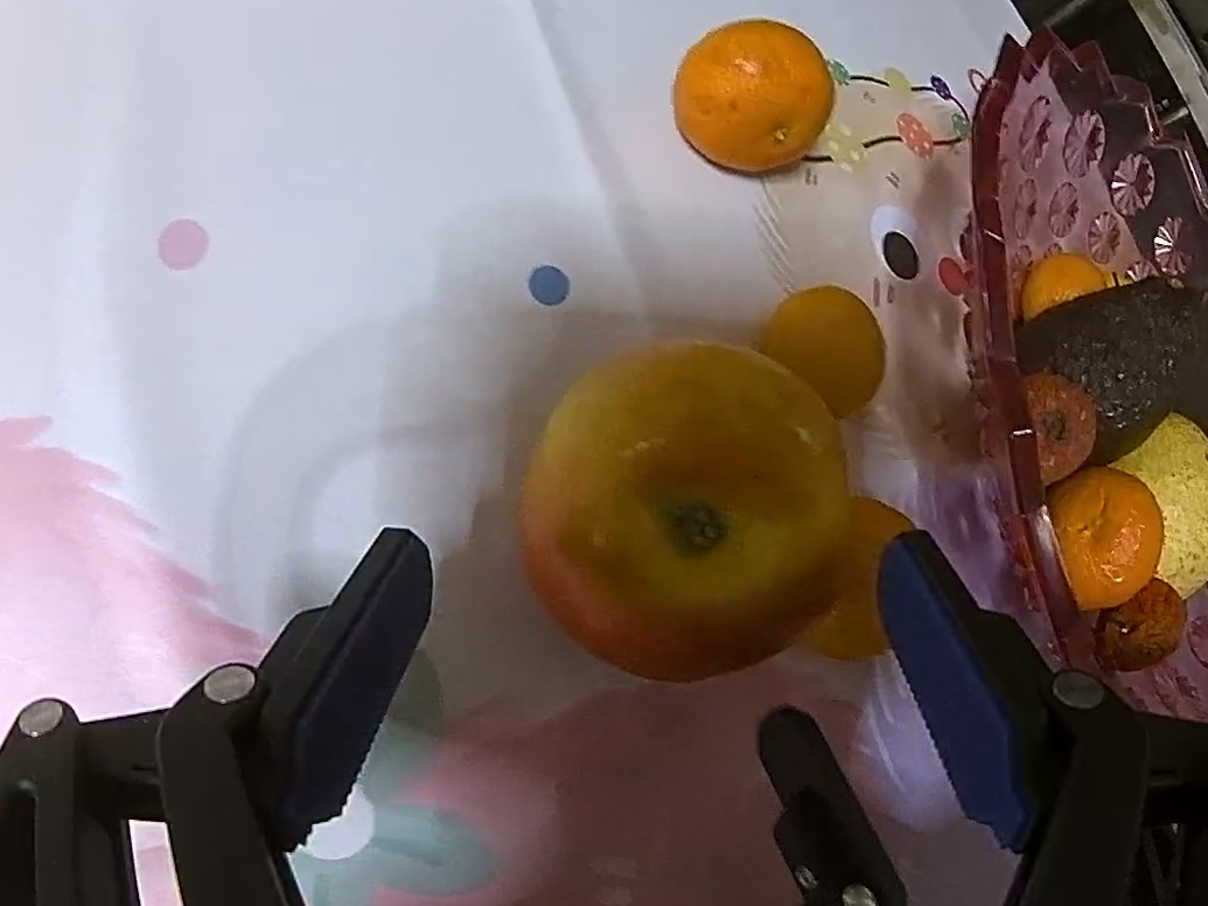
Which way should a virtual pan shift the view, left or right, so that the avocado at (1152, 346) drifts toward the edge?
left
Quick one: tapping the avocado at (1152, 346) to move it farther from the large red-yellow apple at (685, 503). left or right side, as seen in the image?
left
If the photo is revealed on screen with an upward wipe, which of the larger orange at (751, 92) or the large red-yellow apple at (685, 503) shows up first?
the large red-yellow apple
